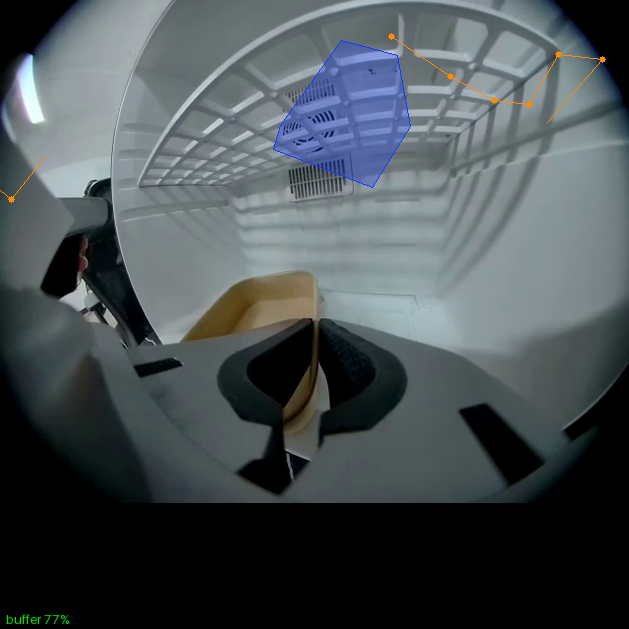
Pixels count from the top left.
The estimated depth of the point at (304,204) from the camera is 8.3 inches.
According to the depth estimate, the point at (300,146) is 5.3 inches from the camera.
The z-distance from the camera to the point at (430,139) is 4.2 inches.
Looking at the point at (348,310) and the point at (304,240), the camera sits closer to the point at (348,310).
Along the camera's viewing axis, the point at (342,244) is 8.1 inches out.
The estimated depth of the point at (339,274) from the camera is 8.7 inches.
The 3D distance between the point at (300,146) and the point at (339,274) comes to 6.9 inches.
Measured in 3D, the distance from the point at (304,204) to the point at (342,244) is 3.1 inches.
